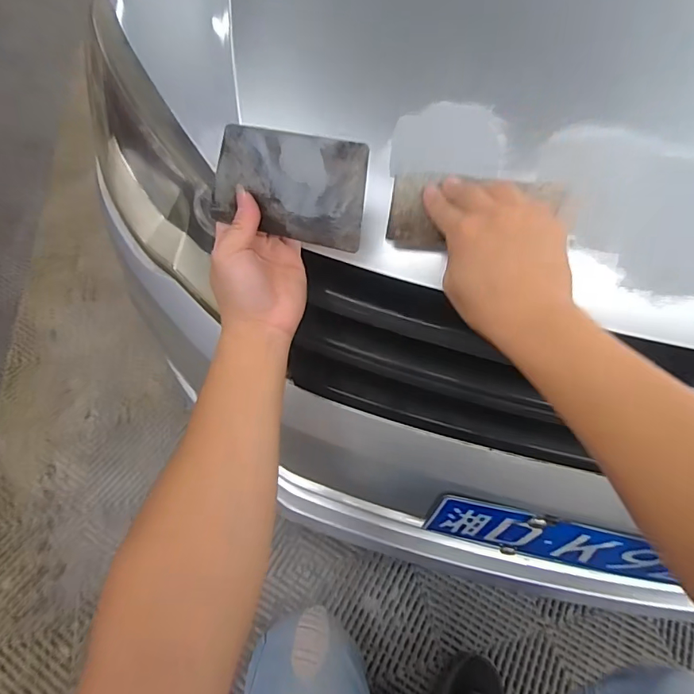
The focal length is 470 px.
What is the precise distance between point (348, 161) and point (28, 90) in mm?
2031

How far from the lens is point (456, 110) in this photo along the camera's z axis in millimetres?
385

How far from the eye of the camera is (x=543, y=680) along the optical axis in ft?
2.646

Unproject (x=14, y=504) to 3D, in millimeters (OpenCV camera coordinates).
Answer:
(-662, 314, 935)

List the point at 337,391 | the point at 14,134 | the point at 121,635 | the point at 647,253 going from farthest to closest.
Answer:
the point at 14,134
the point at 337,391
the point at 647,253
the point at 121,635

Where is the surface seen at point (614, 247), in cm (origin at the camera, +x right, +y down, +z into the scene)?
(20.7, -7.7, 36.3)

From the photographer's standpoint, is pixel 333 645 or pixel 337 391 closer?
pixel 337 391

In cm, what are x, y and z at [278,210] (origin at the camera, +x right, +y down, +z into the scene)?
(-5.1, -10.2, 35.2)

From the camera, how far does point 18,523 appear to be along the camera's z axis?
912mm

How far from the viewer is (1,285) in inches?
49.59

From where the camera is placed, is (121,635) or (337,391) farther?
(337,391)

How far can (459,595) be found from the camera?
0.889m

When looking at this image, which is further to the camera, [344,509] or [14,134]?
[14,134]

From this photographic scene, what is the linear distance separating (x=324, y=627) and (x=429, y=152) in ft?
2.105

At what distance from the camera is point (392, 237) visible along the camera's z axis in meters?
0.358

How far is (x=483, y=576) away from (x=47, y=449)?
0.933 metres

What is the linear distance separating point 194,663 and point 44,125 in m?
2.077

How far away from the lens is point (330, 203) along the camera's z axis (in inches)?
12.98

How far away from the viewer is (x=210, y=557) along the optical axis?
268 millimetres

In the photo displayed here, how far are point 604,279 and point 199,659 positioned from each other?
1.213 feet

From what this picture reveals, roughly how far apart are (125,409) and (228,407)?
2.984 feet

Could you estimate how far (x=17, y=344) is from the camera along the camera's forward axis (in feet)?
3.820

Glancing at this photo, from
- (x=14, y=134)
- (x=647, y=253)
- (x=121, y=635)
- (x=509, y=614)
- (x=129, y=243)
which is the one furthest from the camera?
(x=14, y=134)
